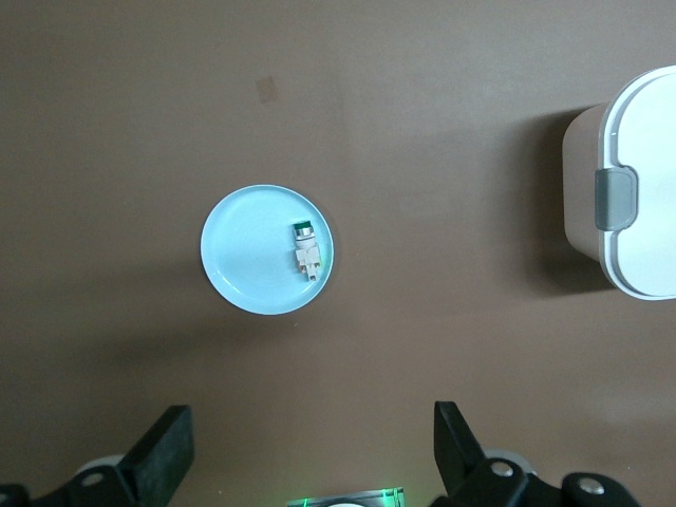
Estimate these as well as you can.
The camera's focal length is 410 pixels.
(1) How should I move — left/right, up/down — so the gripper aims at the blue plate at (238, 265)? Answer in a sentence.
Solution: Shift it 13.8 cm left and 1.4 cm up.
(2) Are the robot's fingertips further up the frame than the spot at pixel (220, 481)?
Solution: Yes.
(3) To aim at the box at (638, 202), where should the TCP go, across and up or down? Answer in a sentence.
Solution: The offset is 31.3 cm right and 9.7 cm up.
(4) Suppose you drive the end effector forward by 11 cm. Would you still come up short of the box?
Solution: yes
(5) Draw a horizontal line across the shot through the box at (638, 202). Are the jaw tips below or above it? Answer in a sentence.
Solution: In the shot, the jaw tips are below the box at (638, 202).
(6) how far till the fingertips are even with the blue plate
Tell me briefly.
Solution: 42.3 cm in the pointing direction.
